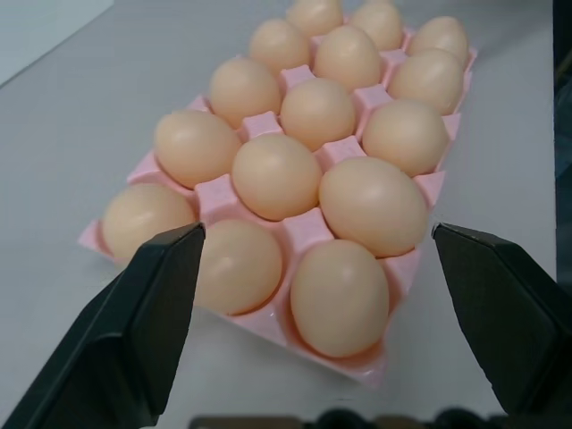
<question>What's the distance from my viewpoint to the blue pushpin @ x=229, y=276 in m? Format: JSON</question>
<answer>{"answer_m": null}</answer>
